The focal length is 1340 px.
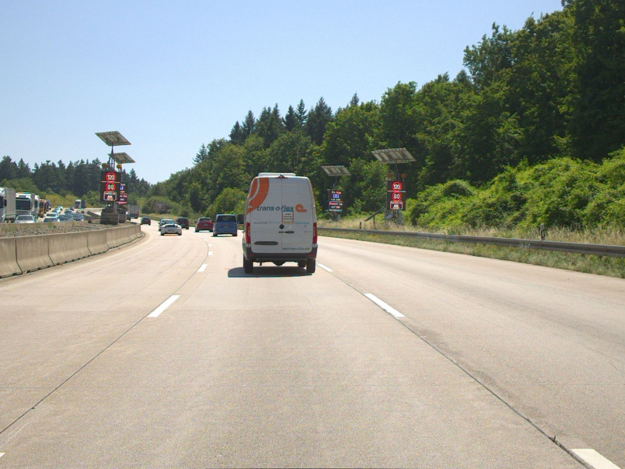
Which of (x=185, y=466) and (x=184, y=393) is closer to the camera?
(x=185, y=466)

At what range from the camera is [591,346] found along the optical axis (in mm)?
15775

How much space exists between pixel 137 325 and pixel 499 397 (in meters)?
8.52

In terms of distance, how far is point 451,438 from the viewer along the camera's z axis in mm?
9252

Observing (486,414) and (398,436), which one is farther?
(486,414)

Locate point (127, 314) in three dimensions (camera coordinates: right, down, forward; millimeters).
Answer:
(-2860, 1234, 20688)

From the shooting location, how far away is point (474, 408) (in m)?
10.6

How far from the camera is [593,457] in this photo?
8811 millimetres

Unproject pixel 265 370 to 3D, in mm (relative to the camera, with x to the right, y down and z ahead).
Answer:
(-473, 1343, 13335)

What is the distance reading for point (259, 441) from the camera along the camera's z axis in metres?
9.09

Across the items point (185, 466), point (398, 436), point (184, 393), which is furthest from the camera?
point (184, 393)

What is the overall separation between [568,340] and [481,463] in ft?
28.2

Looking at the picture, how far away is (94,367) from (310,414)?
13.0 feet

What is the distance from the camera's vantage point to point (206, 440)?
30.1 ft

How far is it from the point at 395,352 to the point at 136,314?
6.71 metres

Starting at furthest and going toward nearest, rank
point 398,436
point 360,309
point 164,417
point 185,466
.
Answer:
point 360,309 > point 164,417 > point 398,436 > point 185,466

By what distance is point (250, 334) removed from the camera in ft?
57.3

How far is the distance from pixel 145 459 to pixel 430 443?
1.93 m

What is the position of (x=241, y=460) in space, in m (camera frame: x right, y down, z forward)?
(-0.44, 1.40, 8.32)

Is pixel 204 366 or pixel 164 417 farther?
pixel 204 366

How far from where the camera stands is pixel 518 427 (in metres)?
9.74

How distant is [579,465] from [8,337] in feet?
34.1

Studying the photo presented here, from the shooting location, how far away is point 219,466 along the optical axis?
8.23 meters
